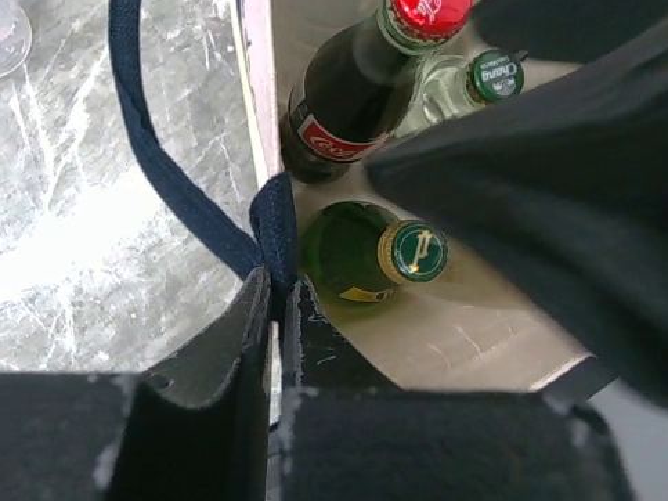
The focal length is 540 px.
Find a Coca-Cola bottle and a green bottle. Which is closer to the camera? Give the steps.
Coca-Cola bottle: pixel (353, 94), depth ≈ 23.3 cm
Green bottle: pixel (365, 244), depth ≈ 27.8 cm
Compare the depths: 23.3 < 27.8
Answer: Coca-Cola bottle
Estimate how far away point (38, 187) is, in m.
0.38
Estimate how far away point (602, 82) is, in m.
0.08
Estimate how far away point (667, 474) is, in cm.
43.6
